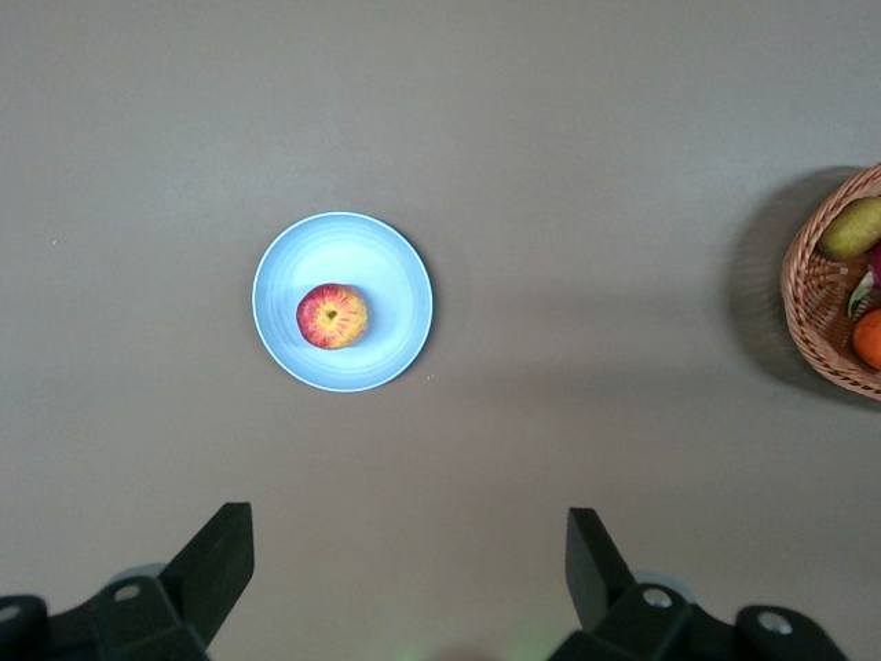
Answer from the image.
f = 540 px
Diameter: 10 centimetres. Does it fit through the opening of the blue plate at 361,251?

Yes.

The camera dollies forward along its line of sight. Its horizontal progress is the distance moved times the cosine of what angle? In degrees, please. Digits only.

80

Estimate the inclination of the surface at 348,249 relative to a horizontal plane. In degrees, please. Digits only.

6

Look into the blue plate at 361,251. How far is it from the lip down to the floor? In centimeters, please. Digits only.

2

